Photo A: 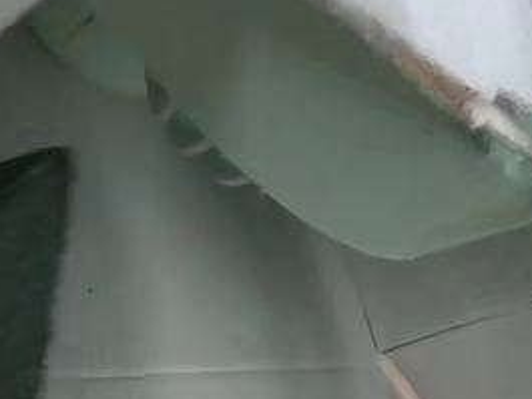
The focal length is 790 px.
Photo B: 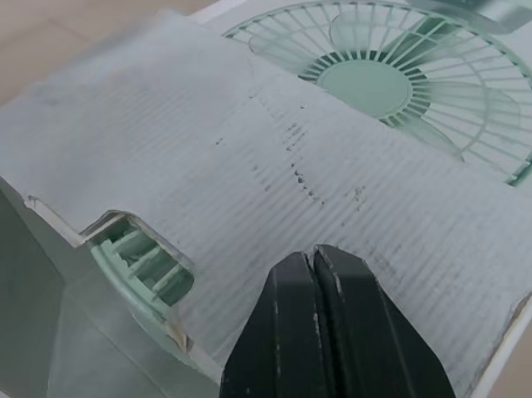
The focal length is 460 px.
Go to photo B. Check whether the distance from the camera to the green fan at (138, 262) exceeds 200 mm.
no

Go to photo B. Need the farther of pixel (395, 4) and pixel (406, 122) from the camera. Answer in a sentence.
In terms of distance to the camera, between pixel (395, 4) and pixel (406, 122) the larger belongs to pixel (395, 4).

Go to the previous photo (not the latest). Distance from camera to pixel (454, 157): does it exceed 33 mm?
yes

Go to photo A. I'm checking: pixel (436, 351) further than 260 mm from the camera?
no

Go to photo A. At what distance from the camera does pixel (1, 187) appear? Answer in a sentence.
The camera depth at pixel (1, 187) is 81 mm.

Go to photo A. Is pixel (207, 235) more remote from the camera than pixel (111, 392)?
yes

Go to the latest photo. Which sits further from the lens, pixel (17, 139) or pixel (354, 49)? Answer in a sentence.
For pixel (354, 49) versus pixel (17, 139), the deeper object is pixel (354, 49).

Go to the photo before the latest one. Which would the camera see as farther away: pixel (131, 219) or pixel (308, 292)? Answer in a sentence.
In terms of distance to the camera, between pixel (131, 219) and pixel (308, 292) the larger belongs to pixel (308, 292).

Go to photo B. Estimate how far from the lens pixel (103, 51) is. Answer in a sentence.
From the lens, pixel (103, 51) is about 158 mm away.

